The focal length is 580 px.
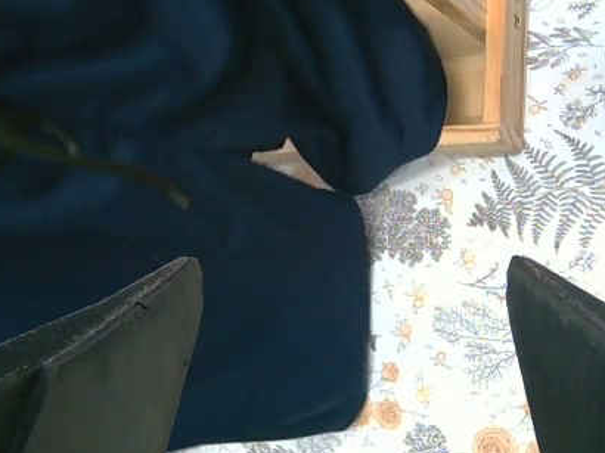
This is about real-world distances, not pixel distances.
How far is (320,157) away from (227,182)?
0.09 m

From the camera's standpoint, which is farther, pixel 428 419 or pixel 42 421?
pixel 428 419

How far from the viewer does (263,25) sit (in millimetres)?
395

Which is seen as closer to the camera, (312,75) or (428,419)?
(312,75)

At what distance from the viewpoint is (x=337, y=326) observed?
21.01 inches

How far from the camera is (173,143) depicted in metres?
0.40

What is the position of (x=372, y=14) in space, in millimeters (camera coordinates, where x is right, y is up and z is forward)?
(52, 159, 423)

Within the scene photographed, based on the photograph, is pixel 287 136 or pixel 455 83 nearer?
pixel 287 136

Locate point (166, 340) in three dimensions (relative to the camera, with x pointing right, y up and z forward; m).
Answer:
(-0.028, -0.024, 0.126)

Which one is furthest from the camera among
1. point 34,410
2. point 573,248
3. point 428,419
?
point 428,419

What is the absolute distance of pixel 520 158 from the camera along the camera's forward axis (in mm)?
478

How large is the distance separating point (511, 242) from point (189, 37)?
0.30m

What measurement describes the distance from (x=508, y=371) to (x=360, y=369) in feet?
0.47

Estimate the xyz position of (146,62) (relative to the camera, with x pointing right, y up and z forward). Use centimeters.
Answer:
(-9.3, 9.9, 35.4)

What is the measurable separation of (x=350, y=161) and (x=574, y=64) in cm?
20.3

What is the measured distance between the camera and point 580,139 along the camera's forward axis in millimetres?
445

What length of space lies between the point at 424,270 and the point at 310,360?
13.1 cm

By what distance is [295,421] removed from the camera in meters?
0.52

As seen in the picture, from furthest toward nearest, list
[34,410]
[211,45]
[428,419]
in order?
[428,419] → [211,45] → [34,410]

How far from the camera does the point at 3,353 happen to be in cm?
9.2

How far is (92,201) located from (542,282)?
0.30 meters

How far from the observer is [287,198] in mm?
488

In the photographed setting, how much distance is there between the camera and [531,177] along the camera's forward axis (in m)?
0.47
